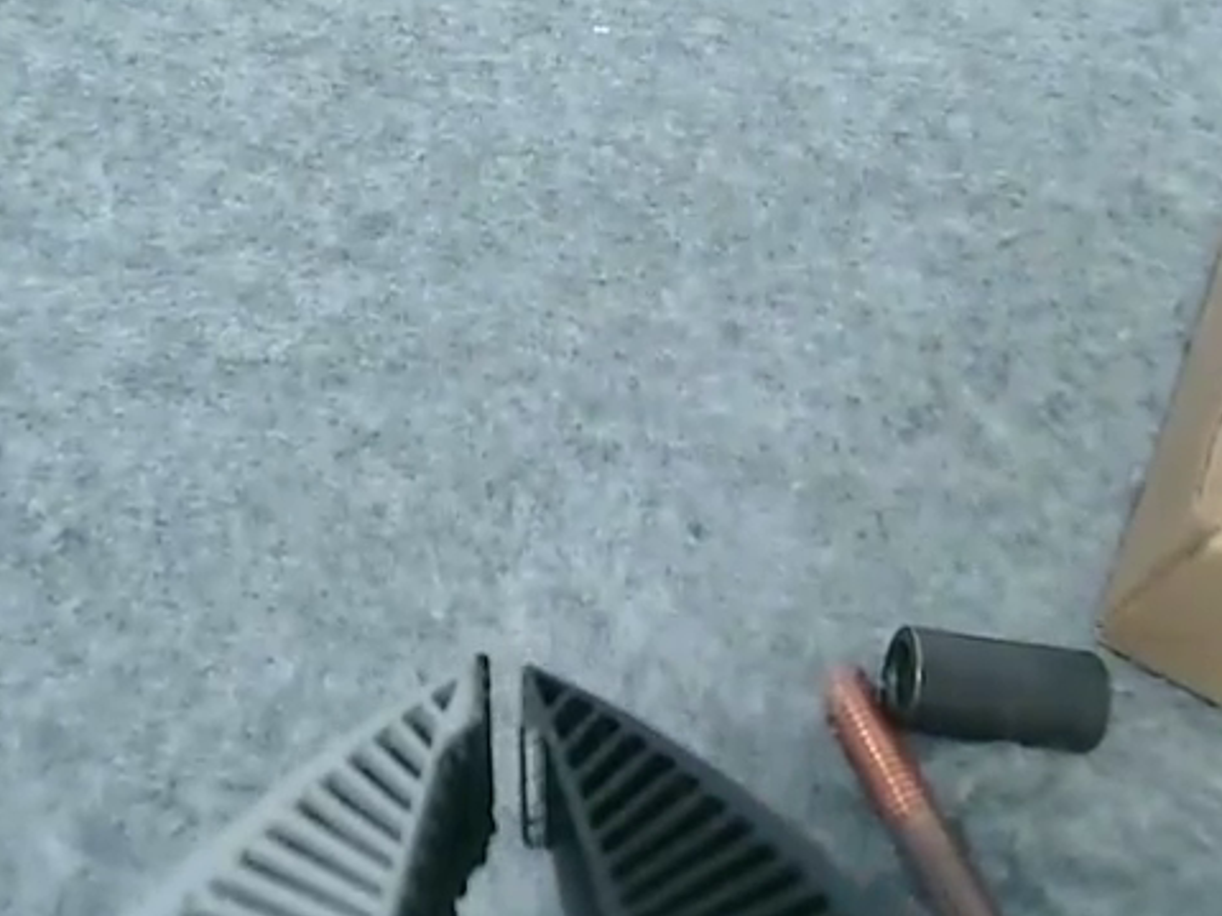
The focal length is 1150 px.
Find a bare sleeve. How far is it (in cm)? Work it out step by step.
Position in the image: (998, 690)
Opposite edges: (876, 674), (1111, 708)
Apparent size = √((1111 - 876)² + (708 - 674)²) = 237 px
Physical size ≈ 3.8 cm
Depth = focal length × physical size / apparent size = 1150 × 3.8 / 237 = 18.4 cm
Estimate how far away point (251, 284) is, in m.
0.235
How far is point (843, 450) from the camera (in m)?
0.227
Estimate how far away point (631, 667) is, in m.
0.198
